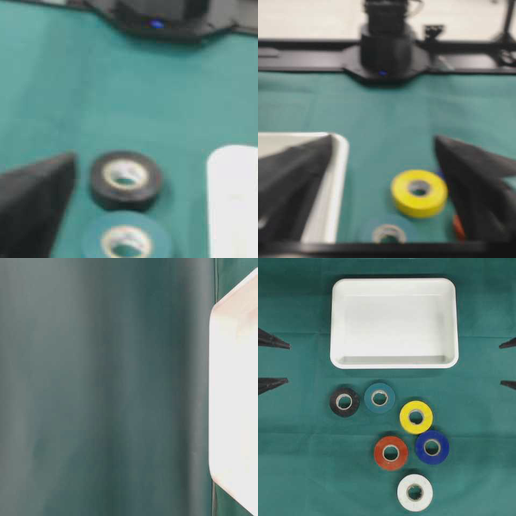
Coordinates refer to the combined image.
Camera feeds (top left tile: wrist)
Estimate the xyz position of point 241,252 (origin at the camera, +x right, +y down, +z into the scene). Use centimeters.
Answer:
(9.2, 10.2, 49.5)

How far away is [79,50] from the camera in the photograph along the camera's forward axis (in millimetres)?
719

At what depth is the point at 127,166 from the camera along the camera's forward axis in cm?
53.9

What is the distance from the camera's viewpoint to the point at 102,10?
76.5cm

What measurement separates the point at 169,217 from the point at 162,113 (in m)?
0.148

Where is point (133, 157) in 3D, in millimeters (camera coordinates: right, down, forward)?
(4, 26, 548)

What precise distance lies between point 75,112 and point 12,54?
0.406 feet

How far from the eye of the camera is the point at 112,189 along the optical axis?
0.509 meters

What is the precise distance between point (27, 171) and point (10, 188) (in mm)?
12

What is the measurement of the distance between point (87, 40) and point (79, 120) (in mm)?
159

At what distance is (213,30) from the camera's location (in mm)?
763

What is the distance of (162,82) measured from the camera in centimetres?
68.6

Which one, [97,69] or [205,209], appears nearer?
[205,209]

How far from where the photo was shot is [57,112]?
0.621m

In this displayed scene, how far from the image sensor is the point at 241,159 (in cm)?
53.6

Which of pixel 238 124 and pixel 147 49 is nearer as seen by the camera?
pixel 238 124

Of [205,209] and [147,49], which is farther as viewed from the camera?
[147,49]
